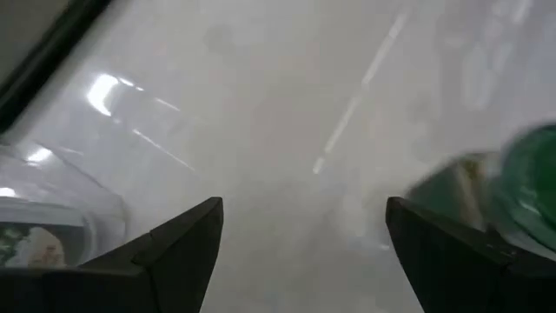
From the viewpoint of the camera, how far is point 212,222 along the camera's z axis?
0.302ft

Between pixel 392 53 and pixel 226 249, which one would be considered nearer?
pixel 226 249

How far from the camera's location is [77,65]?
0.870 ft

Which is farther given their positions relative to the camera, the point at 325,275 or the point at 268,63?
the point at 268,63

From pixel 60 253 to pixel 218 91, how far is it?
0.515 ft

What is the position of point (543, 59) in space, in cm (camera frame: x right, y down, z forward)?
(19.7, -7.5, 20.9)

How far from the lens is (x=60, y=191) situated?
8.99 inches

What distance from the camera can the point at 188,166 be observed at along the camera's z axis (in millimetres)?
221

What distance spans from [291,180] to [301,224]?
0.033 m

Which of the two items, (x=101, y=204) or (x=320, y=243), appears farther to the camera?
(x=101, y=204)

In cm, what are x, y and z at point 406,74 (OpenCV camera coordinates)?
(9.9, -6.6, 22.0)

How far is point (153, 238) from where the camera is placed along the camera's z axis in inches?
2.78

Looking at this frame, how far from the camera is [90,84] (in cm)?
25.7

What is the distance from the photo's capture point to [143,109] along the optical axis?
24.1cm

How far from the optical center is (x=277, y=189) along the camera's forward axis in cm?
20.6

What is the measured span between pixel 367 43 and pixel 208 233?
0.209m

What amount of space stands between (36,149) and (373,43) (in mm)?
303

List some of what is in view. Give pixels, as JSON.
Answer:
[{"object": "jar", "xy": [521, 177]}]
